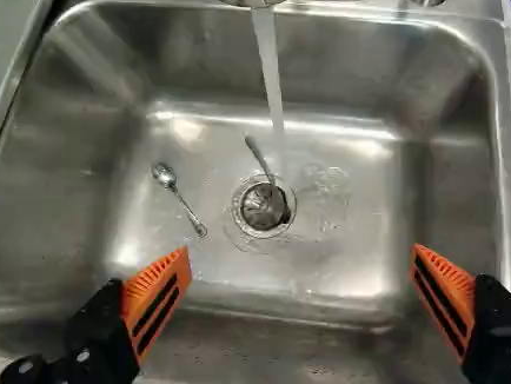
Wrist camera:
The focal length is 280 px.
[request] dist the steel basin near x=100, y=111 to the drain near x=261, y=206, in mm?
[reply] Around 288 mm, point to point.
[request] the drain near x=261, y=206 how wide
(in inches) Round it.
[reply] About 4 in across.
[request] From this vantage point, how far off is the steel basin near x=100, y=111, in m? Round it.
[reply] 0.42 m or so.
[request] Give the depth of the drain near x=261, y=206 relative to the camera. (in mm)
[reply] About 500 mm.
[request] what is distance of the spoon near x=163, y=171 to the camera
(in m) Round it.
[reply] Roughly 0.50 m from the viewpoint.
